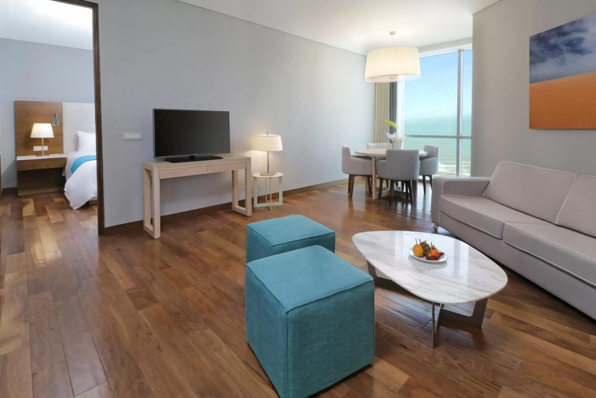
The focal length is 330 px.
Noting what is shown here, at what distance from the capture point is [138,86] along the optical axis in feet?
12.1

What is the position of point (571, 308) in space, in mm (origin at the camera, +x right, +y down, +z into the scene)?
(1772, 711, 2148)

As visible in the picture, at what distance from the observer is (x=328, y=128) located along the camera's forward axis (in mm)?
6312

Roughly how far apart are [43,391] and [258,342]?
3.13 feet

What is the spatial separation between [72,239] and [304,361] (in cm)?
316

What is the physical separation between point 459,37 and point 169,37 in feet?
15.5

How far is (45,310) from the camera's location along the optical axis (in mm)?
2117

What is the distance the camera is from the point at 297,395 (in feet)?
4.57

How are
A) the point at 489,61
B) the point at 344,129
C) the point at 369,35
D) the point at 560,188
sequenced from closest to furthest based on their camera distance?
the point at 560,188 < the point at 489,61 < the point at 369,35 < the point at 344,129

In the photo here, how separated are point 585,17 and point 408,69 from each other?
1834 millimetres

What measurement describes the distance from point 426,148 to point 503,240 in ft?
11.3

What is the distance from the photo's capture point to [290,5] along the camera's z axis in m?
4.08

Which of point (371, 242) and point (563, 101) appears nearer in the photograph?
point (371, 242)

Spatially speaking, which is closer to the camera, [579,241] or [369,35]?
[579,241]

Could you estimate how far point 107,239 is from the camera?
347cm

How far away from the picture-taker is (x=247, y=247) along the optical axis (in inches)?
95.9

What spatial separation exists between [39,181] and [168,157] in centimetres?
328

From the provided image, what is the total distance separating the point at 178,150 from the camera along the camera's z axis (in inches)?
152

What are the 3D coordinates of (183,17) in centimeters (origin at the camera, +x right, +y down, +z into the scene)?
(-137, -216, 395)

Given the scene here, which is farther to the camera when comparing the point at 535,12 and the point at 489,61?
the point at 489,61

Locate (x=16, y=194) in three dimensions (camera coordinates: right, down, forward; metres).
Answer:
(-4.76, -0.08, 5.60)

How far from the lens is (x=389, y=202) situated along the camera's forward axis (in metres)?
5.07

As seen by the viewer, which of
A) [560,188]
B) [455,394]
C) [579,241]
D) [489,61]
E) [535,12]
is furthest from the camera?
[489,61]
